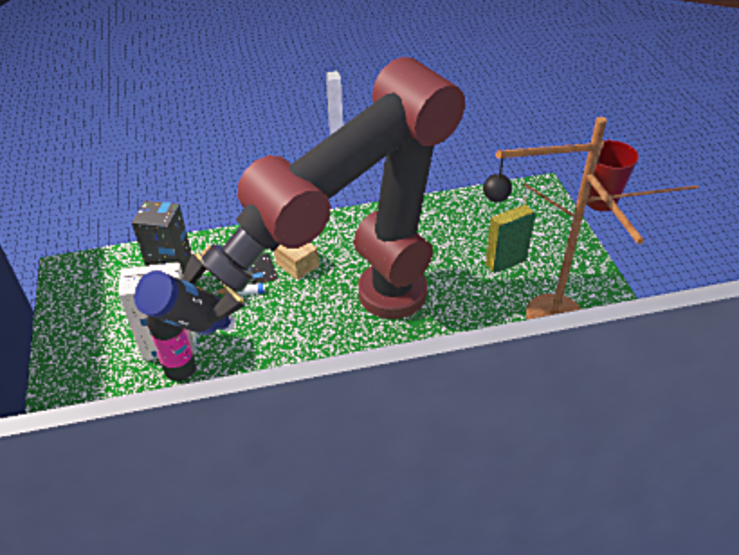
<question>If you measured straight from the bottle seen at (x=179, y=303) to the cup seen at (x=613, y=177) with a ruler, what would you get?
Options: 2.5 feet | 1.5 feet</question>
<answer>2.5 feet</answer>
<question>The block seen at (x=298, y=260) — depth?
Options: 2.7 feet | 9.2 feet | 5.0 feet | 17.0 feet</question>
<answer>5.0 feet</answer>
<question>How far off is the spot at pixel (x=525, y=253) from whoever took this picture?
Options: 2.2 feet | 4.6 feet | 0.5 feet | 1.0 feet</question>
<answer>4.6 feet</answer>
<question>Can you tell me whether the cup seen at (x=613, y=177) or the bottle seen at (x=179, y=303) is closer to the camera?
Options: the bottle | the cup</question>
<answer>the bottle</answer>
